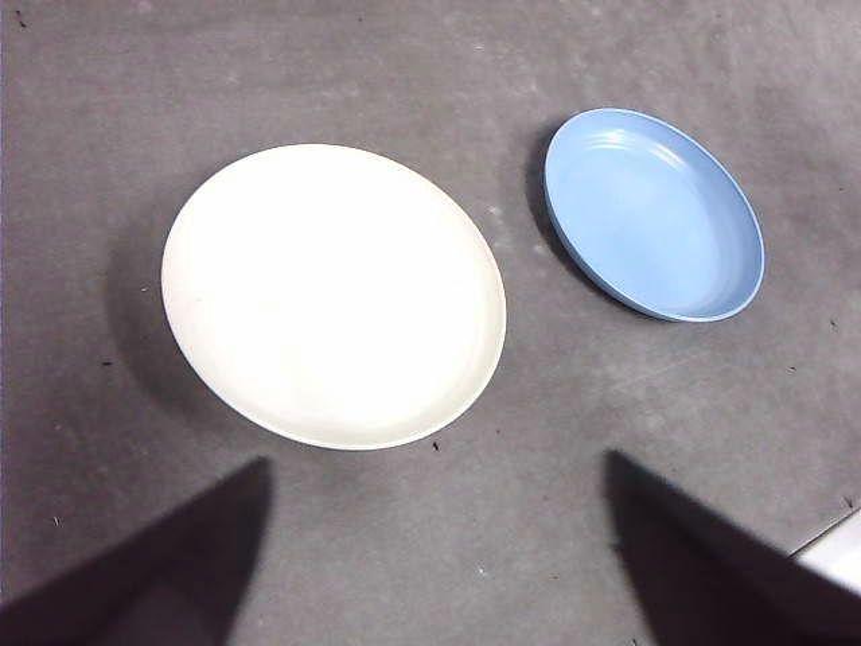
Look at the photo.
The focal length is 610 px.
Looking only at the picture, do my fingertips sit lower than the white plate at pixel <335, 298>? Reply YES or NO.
YES
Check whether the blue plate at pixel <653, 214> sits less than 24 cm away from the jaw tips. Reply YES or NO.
NO
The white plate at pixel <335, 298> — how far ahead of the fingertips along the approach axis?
257 mm
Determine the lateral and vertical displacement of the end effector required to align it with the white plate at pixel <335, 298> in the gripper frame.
67 mm left; 47 mm down
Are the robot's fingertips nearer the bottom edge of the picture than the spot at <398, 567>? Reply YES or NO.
NO
